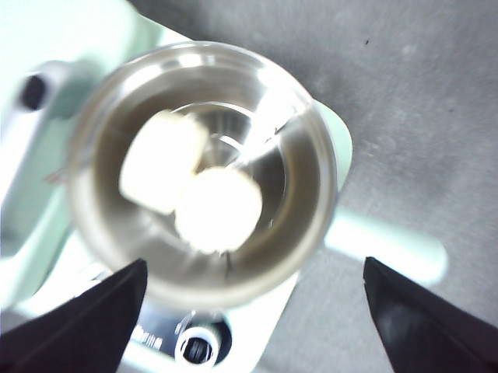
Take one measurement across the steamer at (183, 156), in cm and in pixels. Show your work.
Physical span: about 14.2 cm
Opposite edges: (101, 85), (303, 261)
Span in pixels = sqrt((303 - 101)^2 + (261 - 85)^2) = 268 px
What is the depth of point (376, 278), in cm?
10.9
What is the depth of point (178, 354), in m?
0.266
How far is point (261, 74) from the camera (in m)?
0.183
